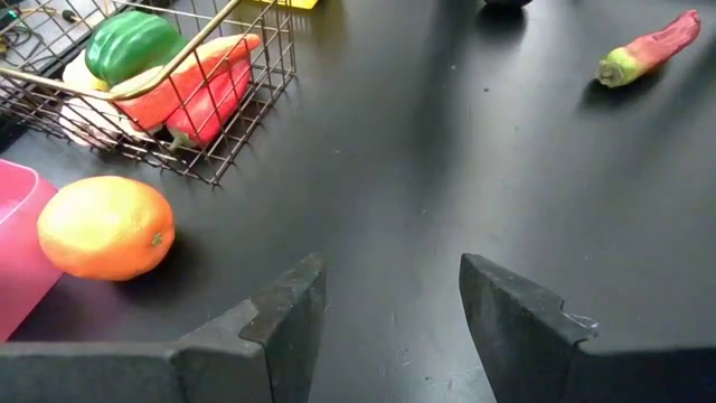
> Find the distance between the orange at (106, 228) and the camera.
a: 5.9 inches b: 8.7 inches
b
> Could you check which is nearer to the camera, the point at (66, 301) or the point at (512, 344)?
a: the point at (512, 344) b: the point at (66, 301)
a
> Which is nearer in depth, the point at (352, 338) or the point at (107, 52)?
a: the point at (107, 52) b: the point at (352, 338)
b
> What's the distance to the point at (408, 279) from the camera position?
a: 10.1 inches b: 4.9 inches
a
